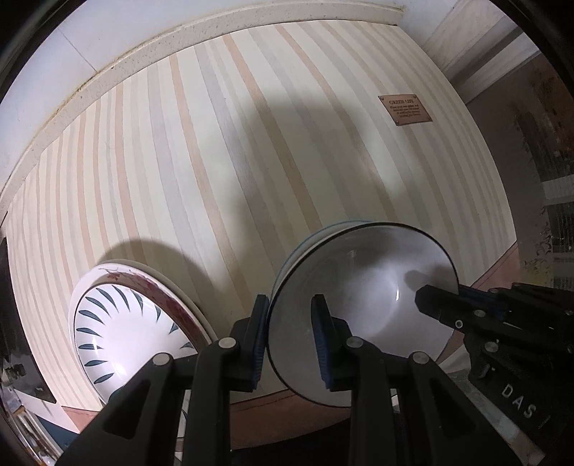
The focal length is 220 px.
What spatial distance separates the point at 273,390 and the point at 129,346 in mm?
174

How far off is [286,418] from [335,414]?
0.062 metres

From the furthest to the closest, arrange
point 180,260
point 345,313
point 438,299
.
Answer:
point 180,260
point 345,313
point 438,299

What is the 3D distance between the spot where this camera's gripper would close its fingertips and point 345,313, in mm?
56

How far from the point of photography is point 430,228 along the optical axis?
223 mm

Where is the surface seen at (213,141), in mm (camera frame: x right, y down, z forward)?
(-81, -105, 207)

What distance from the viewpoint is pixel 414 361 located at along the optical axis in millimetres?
60

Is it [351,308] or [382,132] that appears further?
[382,132]

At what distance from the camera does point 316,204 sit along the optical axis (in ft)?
0.699

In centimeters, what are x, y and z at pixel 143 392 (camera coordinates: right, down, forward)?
(-4.9, 5.1, 4.8)

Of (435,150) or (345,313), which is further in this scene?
(435,150)

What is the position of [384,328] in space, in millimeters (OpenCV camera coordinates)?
(75, 70, 153)

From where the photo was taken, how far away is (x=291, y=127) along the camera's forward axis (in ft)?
0.703

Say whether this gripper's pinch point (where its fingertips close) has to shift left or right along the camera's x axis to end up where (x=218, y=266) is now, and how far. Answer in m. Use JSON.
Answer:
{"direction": "left", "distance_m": 0.068}

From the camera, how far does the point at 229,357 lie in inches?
2.73

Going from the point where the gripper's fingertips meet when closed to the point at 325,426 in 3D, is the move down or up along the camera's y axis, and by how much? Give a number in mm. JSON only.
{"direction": "down", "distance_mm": 206}

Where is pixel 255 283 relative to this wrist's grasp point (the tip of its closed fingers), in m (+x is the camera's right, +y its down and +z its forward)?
(-0.032, 0.007, 0.075)

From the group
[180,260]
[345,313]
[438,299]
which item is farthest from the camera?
[180,260]

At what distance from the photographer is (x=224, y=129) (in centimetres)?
20.9

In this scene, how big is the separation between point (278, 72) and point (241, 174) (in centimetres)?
14.8

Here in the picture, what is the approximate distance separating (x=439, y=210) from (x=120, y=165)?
39.4 cm

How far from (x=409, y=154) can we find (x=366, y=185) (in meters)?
0.080

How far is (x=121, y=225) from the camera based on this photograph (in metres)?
0.196

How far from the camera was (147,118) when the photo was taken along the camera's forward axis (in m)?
0.202

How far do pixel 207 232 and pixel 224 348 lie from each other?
15.1 centimetres

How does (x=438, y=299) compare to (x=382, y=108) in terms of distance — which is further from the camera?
(x=382, y=108)

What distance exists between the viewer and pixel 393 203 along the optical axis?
0.722 feet
